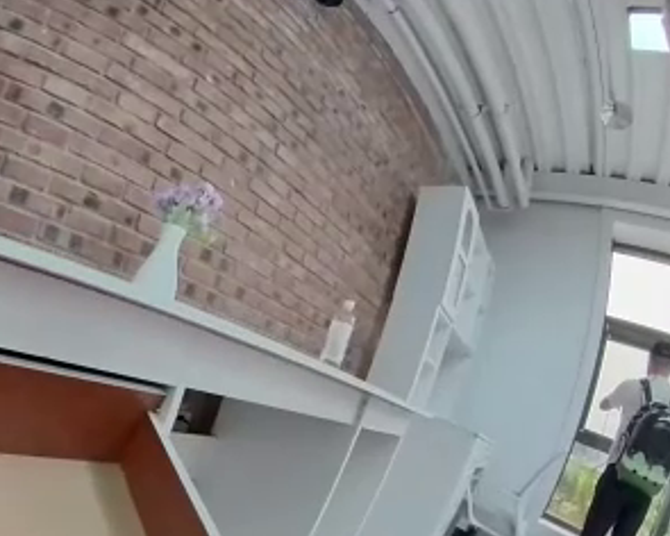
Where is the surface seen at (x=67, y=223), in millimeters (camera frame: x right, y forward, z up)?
(-601, 665, 148)

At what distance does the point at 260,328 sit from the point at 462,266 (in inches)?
49.78

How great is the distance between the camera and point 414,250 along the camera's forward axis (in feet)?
6.466

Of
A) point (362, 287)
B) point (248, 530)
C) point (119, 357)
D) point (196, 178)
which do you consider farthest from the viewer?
point (362, 287)

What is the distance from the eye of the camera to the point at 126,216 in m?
0.795

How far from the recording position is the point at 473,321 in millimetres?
2402

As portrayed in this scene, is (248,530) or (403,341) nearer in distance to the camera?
(248,530)

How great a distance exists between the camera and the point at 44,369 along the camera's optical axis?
232 mm

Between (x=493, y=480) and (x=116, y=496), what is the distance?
2543 millimetres

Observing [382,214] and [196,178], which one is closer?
[196,178]

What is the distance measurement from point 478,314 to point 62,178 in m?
2.497

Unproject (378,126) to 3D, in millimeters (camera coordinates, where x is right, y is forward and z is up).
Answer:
(234, 1832, 691)

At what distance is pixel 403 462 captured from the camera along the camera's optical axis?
1.494m

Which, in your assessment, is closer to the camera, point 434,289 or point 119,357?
point 119,357

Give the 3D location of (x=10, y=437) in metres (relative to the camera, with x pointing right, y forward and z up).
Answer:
(-0.325, 0.213, -0.160)

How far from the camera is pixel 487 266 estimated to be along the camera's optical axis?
255.3cm

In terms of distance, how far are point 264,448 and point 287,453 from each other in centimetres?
7.8

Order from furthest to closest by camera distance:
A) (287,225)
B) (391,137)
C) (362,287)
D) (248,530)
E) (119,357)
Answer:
(391,137), (362,287), (287,225), (248,530), (119,357)

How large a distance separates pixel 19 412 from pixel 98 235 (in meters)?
0.626

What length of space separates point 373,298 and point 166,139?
127.2 cm

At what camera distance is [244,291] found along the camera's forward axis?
1.145 meters

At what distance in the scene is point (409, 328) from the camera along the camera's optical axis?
5.889 ft

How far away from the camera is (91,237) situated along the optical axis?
28.28 inches
